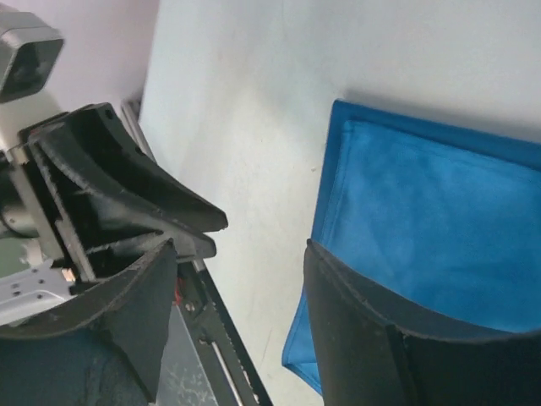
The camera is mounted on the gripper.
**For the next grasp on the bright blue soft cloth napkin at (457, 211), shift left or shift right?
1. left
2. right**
2

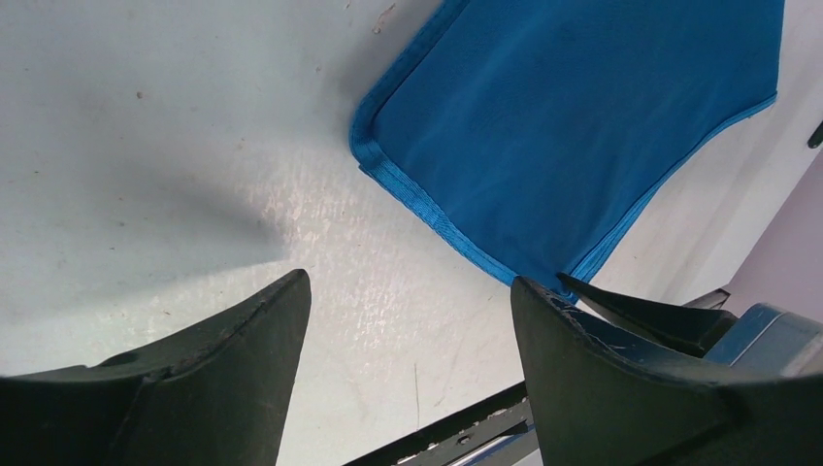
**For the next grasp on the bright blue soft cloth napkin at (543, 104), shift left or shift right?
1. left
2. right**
2

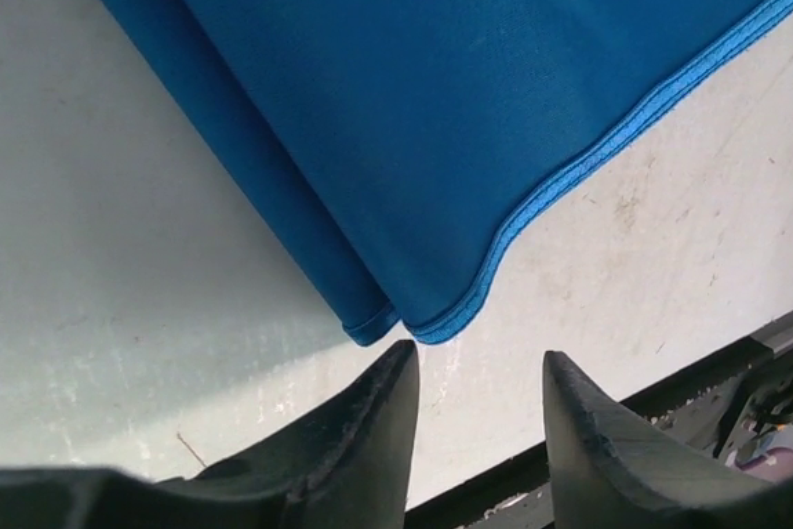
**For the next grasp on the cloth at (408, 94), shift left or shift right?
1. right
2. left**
2

